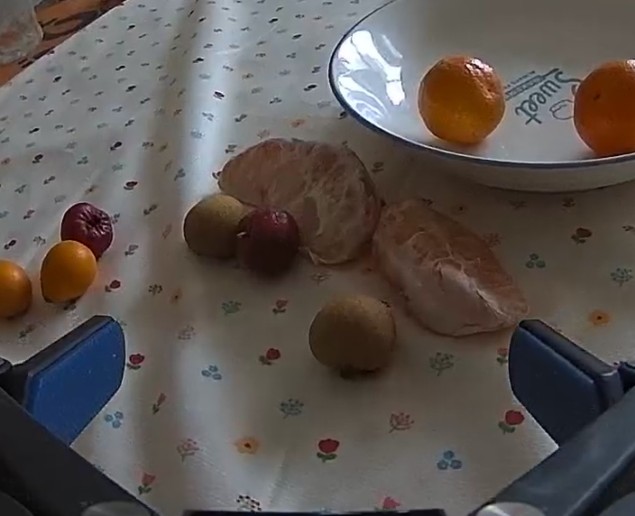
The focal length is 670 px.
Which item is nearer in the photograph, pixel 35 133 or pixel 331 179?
pixel 331 179

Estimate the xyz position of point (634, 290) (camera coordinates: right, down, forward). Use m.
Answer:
(0.110, 0.014, 0.218)

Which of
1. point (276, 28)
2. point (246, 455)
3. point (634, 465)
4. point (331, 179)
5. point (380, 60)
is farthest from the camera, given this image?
point (276, 28)

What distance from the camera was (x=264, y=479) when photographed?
19.8 centimetres

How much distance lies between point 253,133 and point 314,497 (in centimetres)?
22.0

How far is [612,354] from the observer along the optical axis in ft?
0.662

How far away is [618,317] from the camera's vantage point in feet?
0.692

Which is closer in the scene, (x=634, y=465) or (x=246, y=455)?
(x=634, y=465)

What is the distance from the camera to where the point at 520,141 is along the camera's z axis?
291 millimetres

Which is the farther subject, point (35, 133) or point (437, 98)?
point (35, 133)

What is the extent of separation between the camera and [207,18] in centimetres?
48.1

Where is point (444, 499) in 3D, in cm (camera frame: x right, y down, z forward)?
(3.5, 6.9, 17.9)

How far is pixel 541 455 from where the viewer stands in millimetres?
181

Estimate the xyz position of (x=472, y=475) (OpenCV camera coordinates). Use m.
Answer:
(0.044, 0.063, 0.182)

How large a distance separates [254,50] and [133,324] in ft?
0.818

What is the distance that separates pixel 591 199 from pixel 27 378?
0.225m

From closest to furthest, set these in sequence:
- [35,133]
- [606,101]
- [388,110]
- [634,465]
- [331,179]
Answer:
1. [634,465]
2. [606,101]
3. [331,179]
4. [388,110]
5. [35,133]

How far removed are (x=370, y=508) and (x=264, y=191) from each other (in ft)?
0.511

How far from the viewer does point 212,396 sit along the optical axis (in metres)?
0.226

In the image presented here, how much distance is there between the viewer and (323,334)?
0.218 m

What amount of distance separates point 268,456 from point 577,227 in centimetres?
14.3

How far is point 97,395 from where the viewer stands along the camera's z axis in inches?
4.87

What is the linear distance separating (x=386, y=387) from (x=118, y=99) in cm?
30.5
